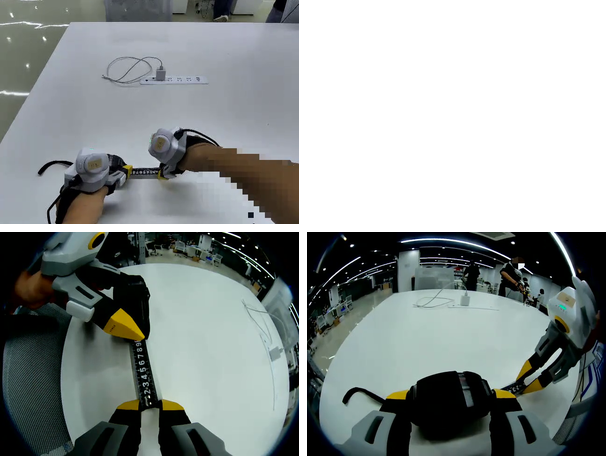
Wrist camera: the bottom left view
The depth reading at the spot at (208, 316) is 18 cm.
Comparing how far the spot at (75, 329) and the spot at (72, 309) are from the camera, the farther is the spot at (75, 329).
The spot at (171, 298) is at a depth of 20 cm.
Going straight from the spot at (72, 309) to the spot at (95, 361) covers 10 cm.
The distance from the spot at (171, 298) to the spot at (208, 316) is 10 cm.
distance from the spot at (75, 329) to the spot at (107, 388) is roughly 16 cm
